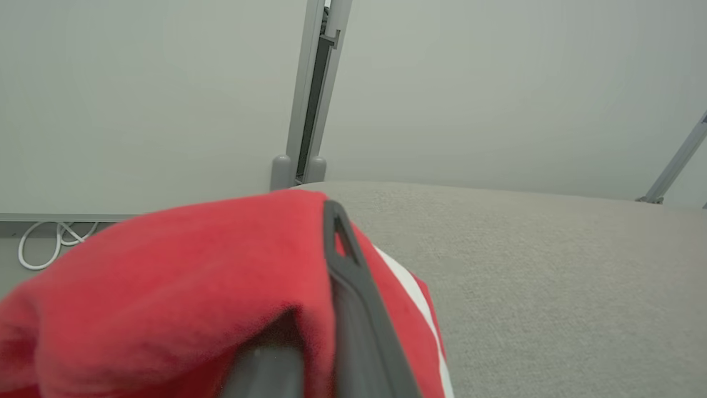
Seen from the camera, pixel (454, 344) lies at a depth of twenty-six centimetres.
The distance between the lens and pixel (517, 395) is twenty-four centimetres.
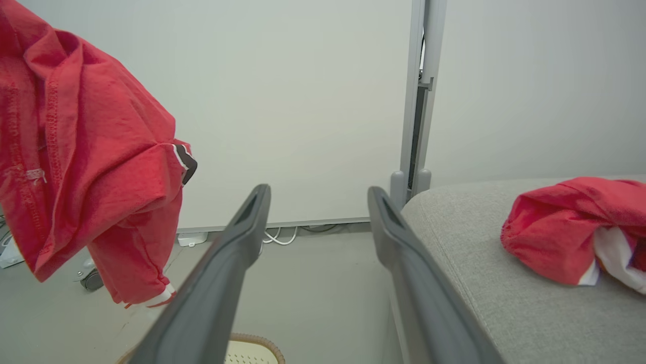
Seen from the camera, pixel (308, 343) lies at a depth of fifty-five centimetres.
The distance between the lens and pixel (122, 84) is eighteen centimetres.
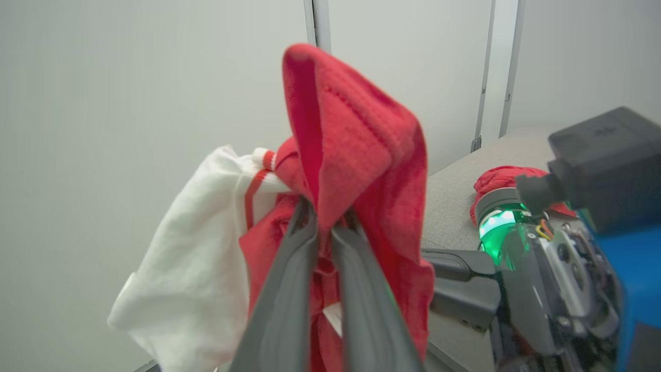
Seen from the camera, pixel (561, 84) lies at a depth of one hundred eight centimetres.
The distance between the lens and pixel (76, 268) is forty-four centimetres.
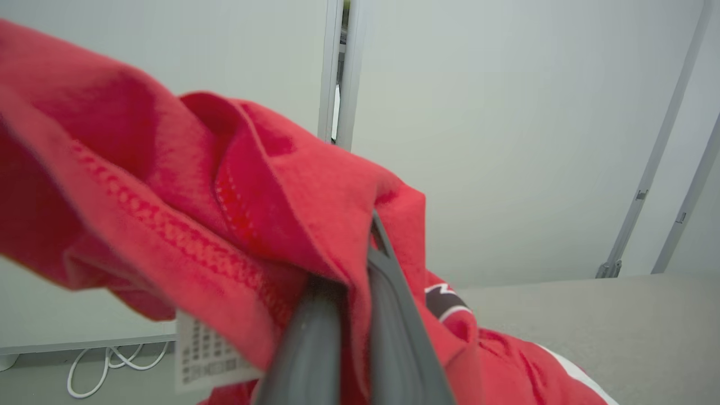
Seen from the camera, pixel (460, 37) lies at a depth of sixty centimetres.
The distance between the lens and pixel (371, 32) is fifty-five centimetres.
